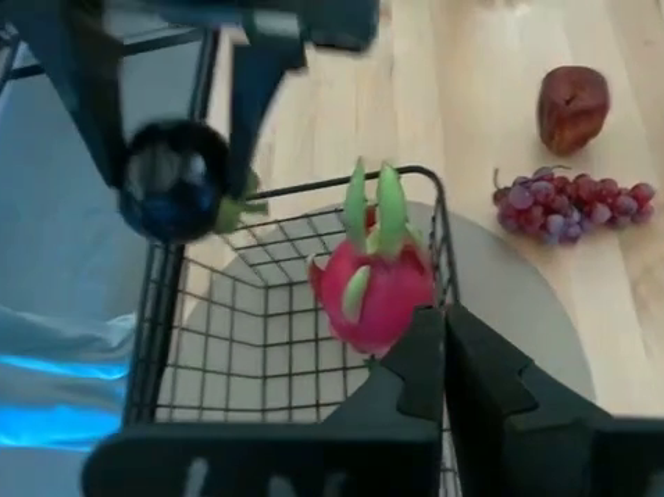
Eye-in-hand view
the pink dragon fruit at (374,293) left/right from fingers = Left: 0.020 m
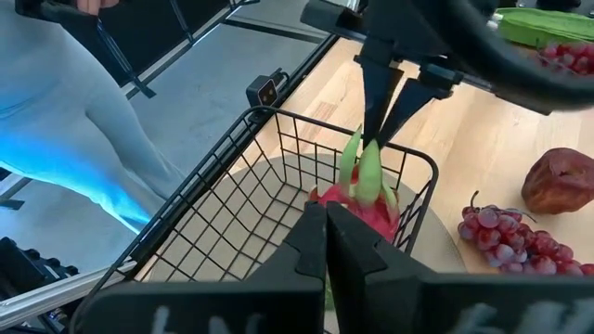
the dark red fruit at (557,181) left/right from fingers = Right: 0.261 m
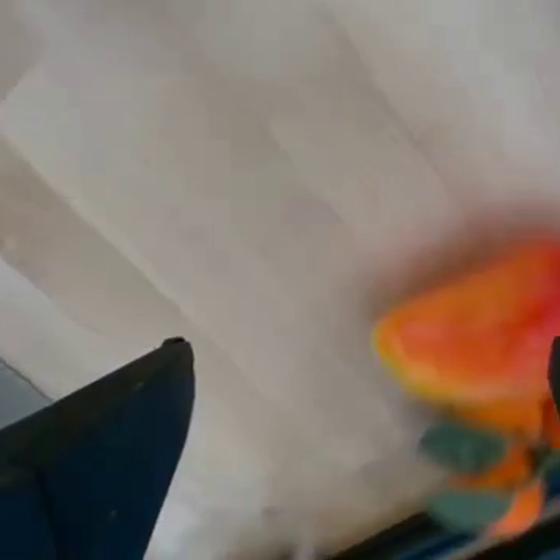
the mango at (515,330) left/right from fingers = Right: 0.071 m
